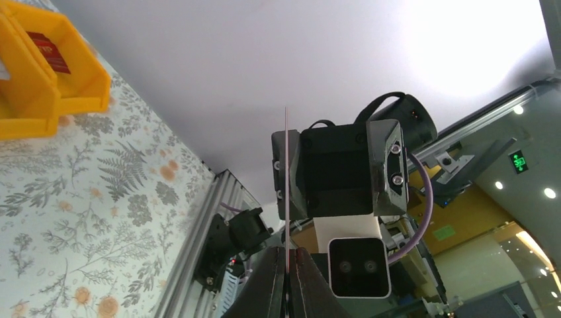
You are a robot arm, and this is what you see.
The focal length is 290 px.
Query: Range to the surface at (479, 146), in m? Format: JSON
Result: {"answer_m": 0.793}
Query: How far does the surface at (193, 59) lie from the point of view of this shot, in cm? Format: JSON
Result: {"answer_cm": 76.4}
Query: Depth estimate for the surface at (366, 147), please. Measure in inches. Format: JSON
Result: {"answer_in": 8.2}
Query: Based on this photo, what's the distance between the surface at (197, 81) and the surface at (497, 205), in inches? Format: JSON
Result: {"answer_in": 189.4}
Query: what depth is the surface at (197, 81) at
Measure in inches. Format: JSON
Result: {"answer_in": 31.1}
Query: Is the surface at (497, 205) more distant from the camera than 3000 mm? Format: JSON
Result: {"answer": true}
